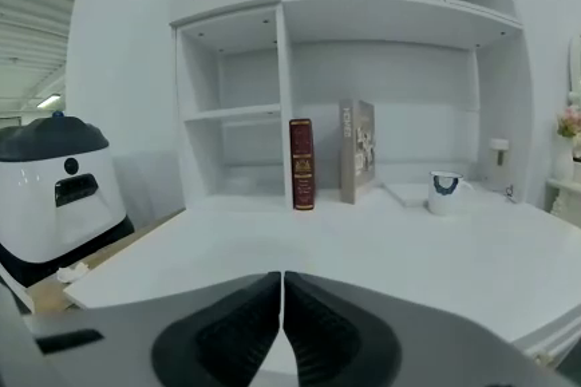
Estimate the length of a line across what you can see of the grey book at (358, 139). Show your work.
Actual span ≈ 26.3 cm
Edge pixels: (358, 101), (358, 197)
Span in the image = 197 - 101 = 96 px
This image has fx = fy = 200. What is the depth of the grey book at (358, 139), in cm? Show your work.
Depth = focal length * actual span / span in the image = 200 * 26.3 / 96 = 54.8 cm
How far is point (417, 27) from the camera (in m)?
0.464
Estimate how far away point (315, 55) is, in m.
0.640
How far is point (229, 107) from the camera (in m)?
0.722
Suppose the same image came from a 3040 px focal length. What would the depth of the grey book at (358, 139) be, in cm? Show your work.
Depth = focal length * actual span / span in the image = 3040 * 26.3 / 96 = 832.8 cm
